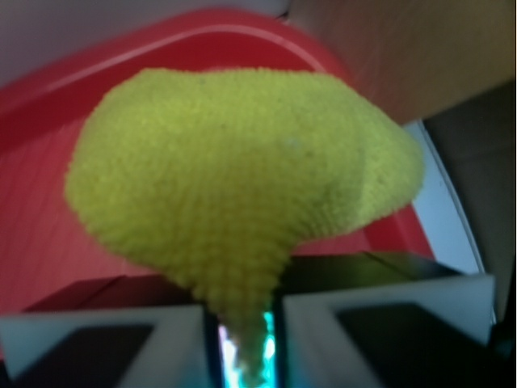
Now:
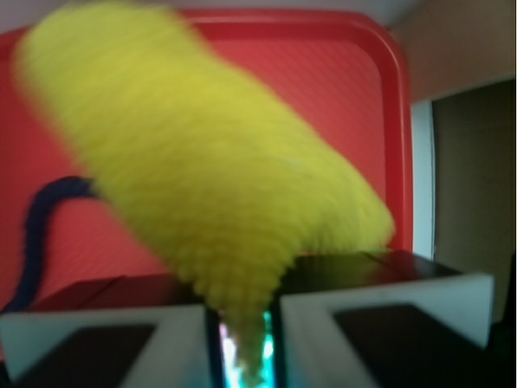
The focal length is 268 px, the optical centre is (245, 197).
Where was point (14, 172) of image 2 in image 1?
out of view
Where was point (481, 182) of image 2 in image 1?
out of view
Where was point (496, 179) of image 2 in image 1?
out of view
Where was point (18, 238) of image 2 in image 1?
out of view
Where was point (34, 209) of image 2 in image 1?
out of view
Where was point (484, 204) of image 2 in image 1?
out of view
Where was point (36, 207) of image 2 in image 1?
out of view
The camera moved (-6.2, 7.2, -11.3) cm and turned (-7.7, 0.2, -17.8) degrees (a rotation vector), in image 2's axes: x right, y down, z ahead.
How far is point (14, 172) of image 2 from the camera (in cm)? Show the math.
Same point in image 1: out of view, so can't triangulate
Depth by eye ≈ 19.5 cm
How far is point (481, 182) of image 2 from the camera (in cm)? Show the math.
Same point in image 1: out of view, so can't triangulate
Depth by eye ≈ 20.3 cm
